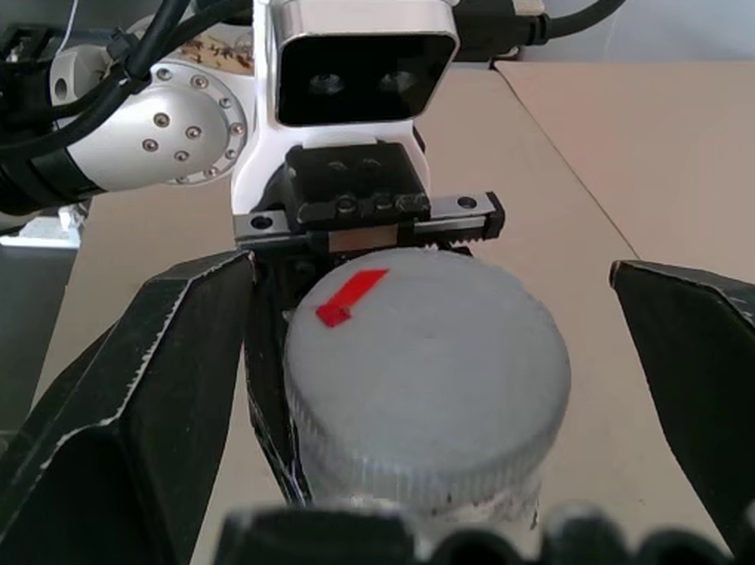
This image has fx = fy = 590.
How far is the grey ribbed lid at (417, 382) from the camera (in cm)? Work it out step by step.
Physical span ≈ 4.5 cm
Edges: (283, 359), (566, 408)
Span in pixels = √((566 − 283)² + (408 − 359)²) = 287 px
Depth = focal length × physical span / span in pixels = 590 × 4.5 / 287 = 9.3 cm
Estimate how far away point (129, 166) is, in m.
0.224
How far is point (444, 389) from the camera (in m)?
0.088
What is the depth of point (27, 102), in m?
0.216
